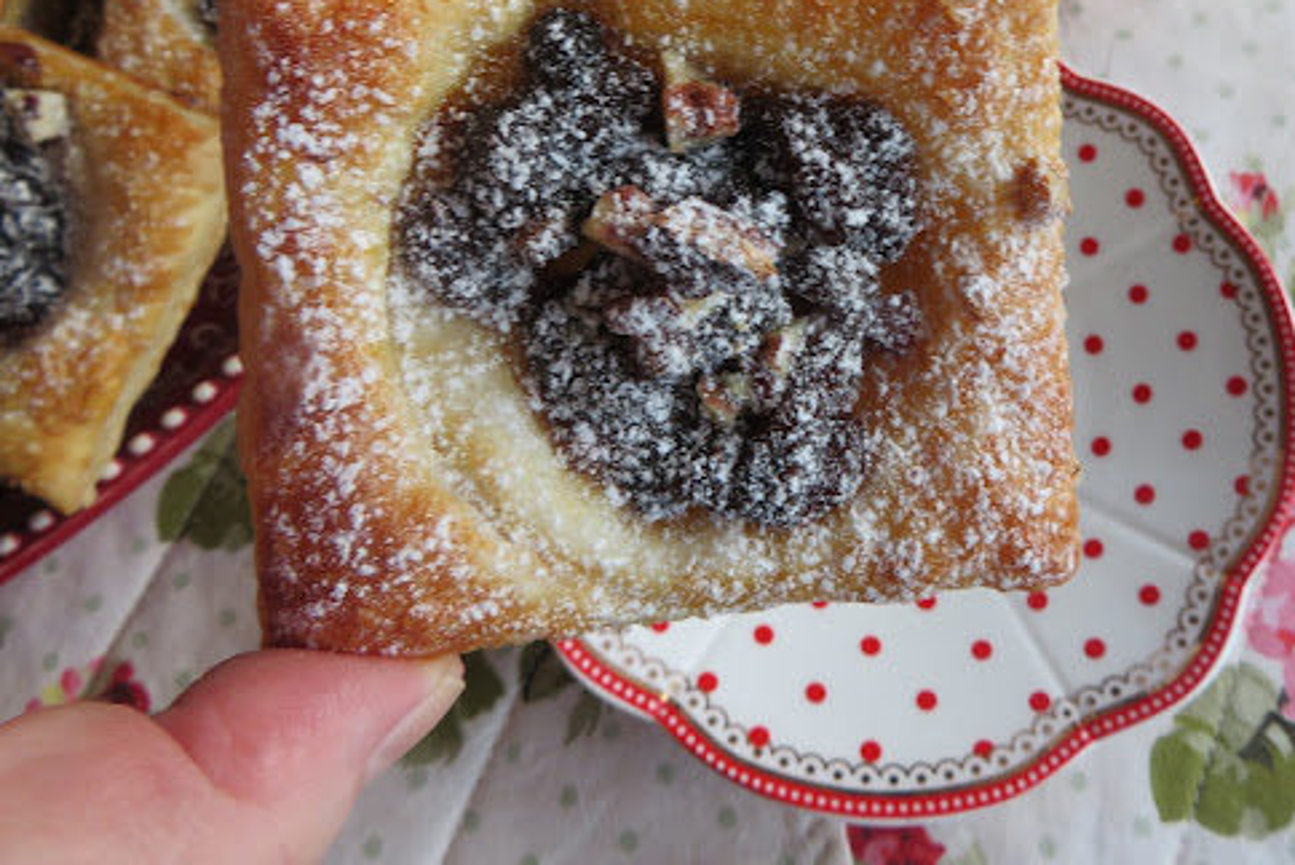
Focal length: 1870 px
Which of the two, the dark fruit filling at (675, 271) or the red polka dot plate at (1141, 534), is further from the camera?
Probably the red polka dot plate.

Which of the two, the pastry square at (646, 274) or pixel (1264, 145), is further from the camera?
Probably pixel (1264, 145).

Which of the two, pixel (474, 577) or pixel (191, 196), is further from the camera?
Probably pixel (191, 196).

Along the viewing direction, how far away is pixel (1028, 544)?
Around 0.203 meters.

